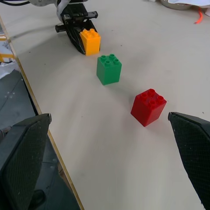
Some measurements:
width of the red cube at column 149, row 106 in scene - 47 mm.
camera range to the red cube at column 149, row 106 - 224 mm.
